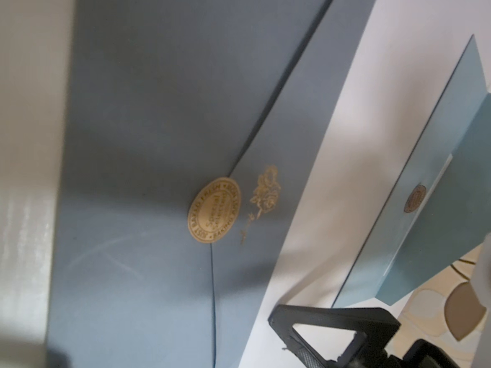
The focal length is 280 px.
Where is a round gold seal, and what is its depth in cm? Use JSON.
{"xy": [217, 201], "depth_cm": 11.1}
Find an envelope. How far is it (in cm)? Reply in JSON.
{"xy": [212, 60], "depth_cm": 8.4}
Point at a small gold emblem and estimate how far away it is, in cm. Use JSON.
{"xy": [267, 189], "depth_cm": 12.7}
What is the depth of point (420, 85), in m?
0.178
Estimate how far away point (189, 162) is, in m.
0.096
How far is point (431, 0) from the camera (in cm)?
14.3
